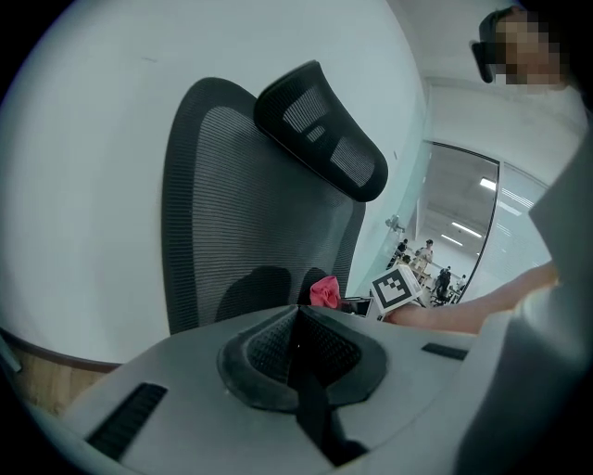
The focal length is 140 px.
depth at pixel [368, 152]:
12 in.
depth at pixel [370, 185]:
13 in.
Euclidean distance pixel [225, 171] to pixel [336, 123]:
9 in.
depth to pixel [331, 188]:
13 in.
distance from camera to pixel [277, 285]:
10 in.
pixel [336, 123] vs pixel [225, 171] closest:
Pixel [225, 171].
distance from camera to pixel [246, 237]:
8 in.
